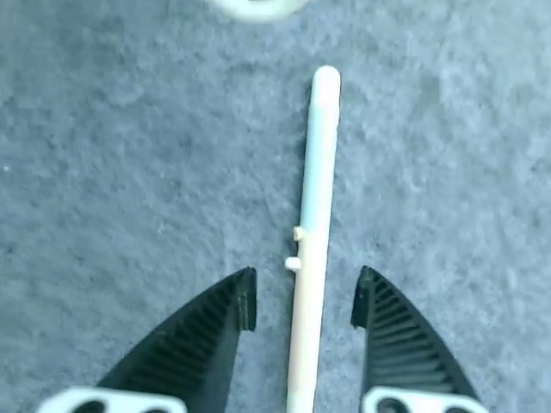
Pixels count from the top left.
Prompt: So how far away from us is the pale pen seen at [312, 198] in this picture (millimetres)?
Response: 156

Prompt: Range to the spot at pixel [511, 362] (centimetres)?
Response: 17.0

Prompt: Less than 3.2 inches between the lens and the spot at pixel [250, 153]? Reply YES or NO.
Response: NO.

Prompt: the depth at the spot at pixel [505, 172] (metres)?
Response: 0.163

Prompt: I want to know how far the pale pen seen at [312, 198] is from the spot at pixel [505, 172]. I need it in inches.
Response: 3.2

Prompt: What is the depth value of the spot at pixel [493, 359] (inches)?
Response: 6.7

